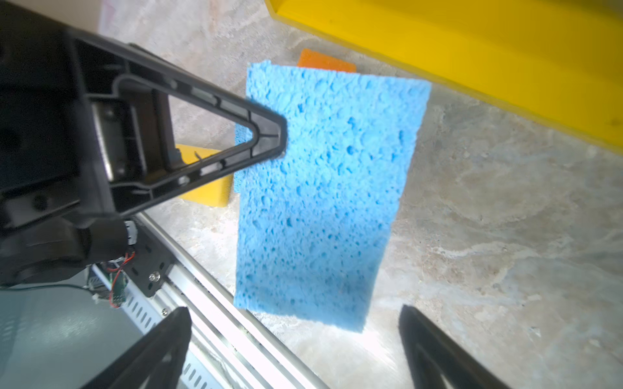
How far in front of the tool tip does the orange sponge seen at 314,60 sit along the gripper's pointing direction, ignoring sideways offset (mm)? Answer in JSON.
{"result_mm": 236}

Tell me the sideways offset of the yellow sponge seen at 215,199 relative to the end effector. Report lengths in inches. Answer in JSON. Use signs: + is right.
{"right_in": -4.0}

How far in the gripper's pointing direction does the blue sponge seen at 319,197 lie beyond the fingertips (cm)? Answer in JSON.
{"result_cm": 2.9}

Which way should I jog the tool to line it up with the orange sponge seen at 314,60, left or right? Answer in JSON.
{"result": "right"}

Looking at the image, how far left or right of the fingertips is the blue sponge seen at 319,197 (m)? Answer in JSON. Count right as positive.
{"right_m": 0.013}

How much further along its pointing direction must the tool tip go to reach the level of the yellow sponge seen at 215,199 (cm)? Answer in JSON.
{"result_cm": 19.2}

